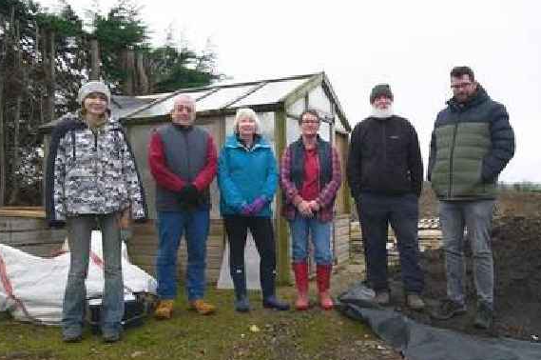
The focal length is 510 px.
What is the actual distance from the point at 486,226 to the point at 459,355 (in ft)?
3.56

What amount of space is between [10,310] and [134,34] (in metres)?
8.03

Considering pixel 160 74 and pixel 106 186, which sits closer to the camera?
pixel 106 186

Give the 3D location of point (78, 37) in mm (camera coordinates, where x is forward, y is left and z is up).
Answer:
(10362, 3827, 2839)

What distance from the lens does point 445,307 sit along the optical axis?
162 inches

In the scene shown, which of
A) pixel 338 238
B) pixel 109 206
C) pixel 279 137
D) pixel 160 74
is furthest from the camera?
pixel 160 74

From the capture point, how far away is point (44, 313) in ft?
13.9

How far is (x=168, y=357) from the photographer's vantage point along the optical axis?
340cm

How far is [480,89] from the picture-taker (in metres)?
4.00

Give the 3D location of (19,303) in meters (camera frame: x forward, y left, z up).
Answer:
(4.28, 2.03, -0.99)

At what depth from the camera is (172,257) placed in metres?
4.16

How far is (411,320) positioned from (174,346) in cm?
177

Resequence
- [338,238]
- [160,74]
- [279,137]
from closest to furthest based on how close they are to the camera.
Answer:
[279,137]
[338,238]
[160,74]

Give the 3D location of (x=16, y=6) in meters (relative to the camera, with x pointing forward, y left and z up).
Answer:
(9.13, 4.44, 3.04)

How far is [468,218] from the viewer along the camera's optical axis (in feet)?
13.1

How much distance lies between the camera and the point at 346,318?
13.6 feet

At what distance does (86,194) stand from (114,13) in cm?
875

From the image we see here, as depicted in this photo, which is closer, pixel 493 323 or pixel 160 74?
pixel 493 323

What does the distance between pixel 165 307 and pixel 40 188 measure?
596cm

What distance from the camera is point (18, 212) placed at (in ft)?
19.6

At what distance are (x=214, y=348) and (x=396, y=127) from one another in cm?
227

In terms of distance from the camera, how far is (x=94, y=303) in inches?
153

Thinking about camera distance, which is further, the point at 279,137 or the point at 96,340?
the point at 279,137
